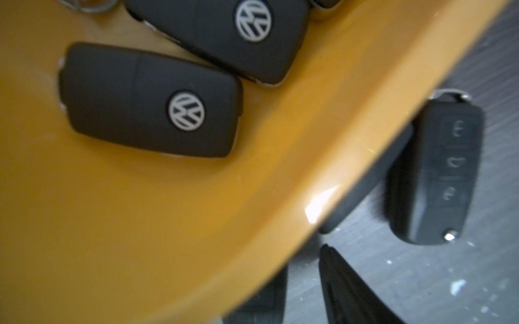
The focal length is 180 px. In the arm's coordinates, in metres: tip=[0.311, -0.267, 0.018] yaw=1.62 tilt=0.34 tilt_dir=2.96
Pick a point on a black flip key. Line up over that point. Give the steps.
Black flip key: pixel (433, 174)
Spot straight below the gripper: (264, 259)
Offset right in the picture: about 0.069 m
Offset up in the picture: about 0.046 m
Picture right, in the arm's axes = (cos(yaw), sin(yaw)) = (cos(1.62), sin(1.62)) = (-0.049, 0.999)
Picture up, in the arm's axes = (-sin(yaw), cos(yaw)) = (-0.999, -0.049)
Move = offset right * picture right + offset up * picture up = 0.069 * (-0.049, 0.999) + 0.046 * (-0.999, -0.049) = (-0.049, 0.067) m
New position = tip + move = (0.311, -0.267) + (-0.049, 0.067) = (0.262, -0.200) m
Distance to move = sqrt((-0.049)^2 + 0.067^2) = 0.083 m
Lined up to begin with (within 0.02 m)? 0.083 >= 0.02, so no
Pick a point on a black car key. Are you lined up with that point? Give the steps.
Black car key: pixel (166, 91)
Spot straight below the gripper: (264, 259)
Offset right in the picture: about -0.034 m
Offset up in the picture: about 0.076 m
Picture right, in the arm's axes = (cos(yaw), sin(yaw)) = (cos(1.62), sin(1.62)) = (-0.049, 0.999)
Picture up, in the arm's axes = (-sin(yaw), cos(yaw)) = (-0.999, -0.049)
Move = offset right * picture right + offset up * picture up = -0.034 * (-0.049, 0.999) + 0.076 * (-0.999, -0.049) = (-0.074, -0.038) m
New position = tip + move = (0.311, -0.267) + (-0.074, -0.038) = (0.237, -0.305) m
Distance to move = sqrt((-0.074)^2 + (-0.038)^2) = 0.083 m
Lined up (within 0.02 m)? 0.083 >= 0.02, so no
